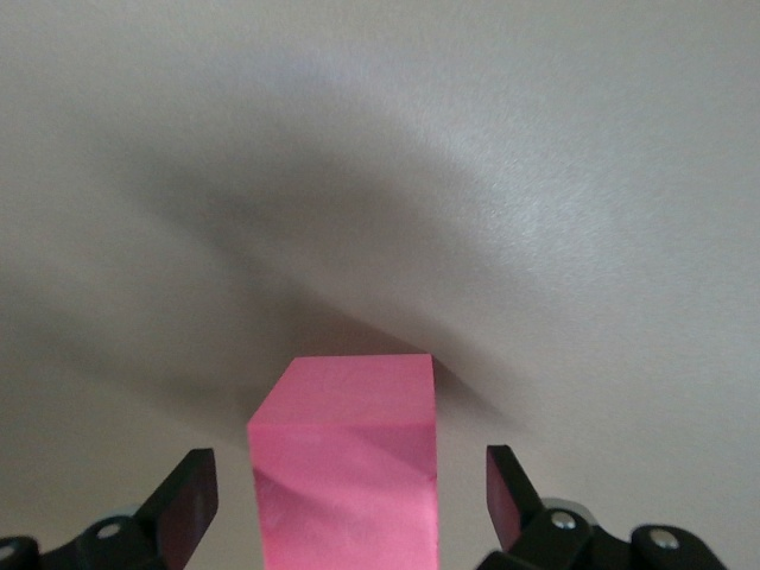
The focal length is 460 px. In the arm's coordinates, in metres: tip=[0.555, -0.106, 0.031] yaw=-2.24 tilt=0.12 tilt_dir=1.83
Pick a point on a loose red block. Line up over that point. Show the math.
Loose red block: at (347, 464)
Going straight down, the gripper lands at: (352, 454)
Gap right in the picture ≈ 0.002 m
Gap up in the picture ≈ 0.010 m (measured parallel to the ground, though from here the point appears below the landing spot)
Picture right, in the arm's axes = (cos(yaw), sin(yaw)) = (cos(-2.24), sin(-2.24)) = (-0.620, -0.784)
Picture up, in the arm's axes = (-sin(yaw), cos(yaw)) = (0.784, -0.620)
Move = gap right * picture right + gap up * picture up = 0.002 * (-0.620, -0.784) + 0.010 * (0.784, -0.620) = (0.007, -0.008) m
Goal = tip + move = (0.555, -0.106) + (0.007, -0.008) = (0.562, -0.114) m
Distance to move = sqrt(0.007^2 + (-0.008)^2) = 0.011 m
Already lined up (within 0.02 m)? 0.011 < 0.02, so yes
